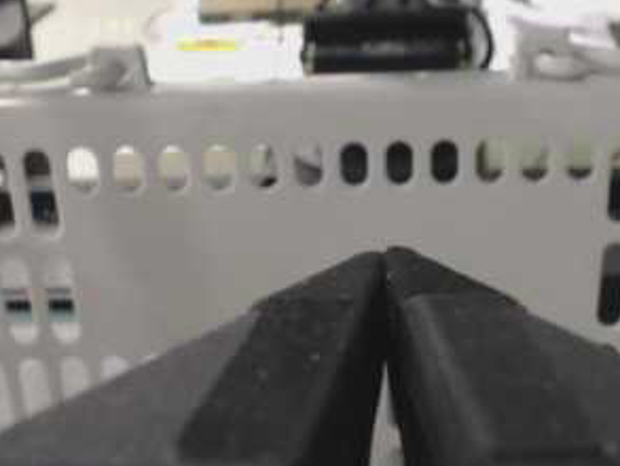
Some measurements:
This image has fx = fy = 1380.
please estimate depth for the basket near (329, 94)
Measure in cm. Just the number. -> 38.1
Taking depth into account, what's the distance between point (104, 231) and the basket near (329, 94) in cm? Just the number. -> 7.8
From the camera, how far is point (274, 422) in cm? Just the number. -> 9.4
I'm checking: point (104, 231) further than 70 centimetres from the camera? -> no
Please verify whether the lens is less than 71 centimetres from point (616, 185). -> yes
Give the 3D distance separating point (439, 136) and point (616, 185). Measure in cm. Just the number. -> 5.2
What is the depth value of point (85, 242) in cm? Just the number. -> 40.3
What's the range from the camera to point (132, 240) in cm? Just the number. -> 40.3
